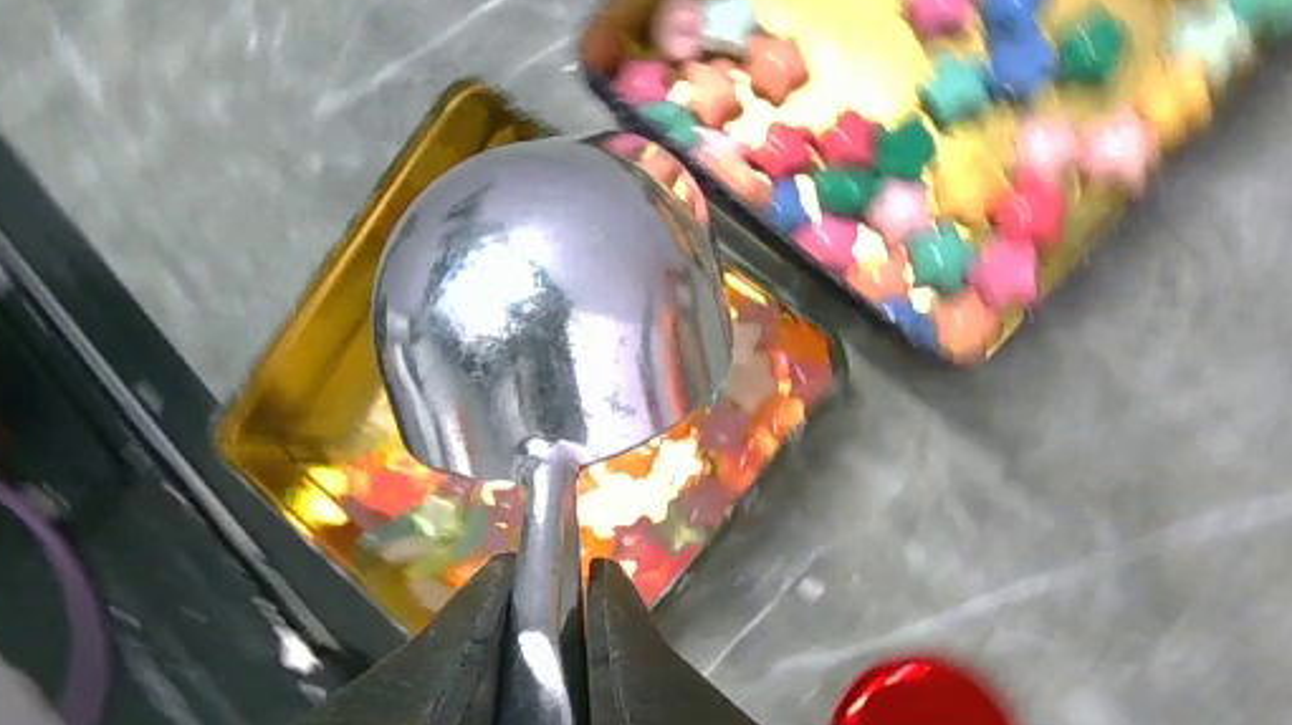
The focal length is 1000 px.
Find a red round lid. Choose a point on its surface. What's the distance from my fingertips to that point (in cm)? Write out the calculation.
Where the fingertips would meet: at (551, 582), depth: about 14.9 cm
Red round lid: at (903, 703), depth: about 34.8 cm
Ahead = object depth - fingertip depth = 34.8 - 14.9 = 19.9 cm
Right of the fingertips: about 11.7 cm
Down from the fingertips: about 6.8 cm
Straight-line distance = sqrt(ahead^2 + right^2 + down^2) = sqrt(19.9^2 + 11.7^2 + 6.8^2) = 24.1 cm
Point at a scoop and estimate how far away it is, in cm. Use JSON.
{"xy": [549, 301], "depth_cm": 14.0}
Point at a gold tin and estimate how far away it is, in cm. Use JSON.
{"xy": [307, 433], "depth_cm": 40.8}
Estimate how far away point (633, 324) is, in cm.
14.3
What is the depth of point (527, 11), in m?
0.395
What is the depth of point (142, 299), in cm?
44.5
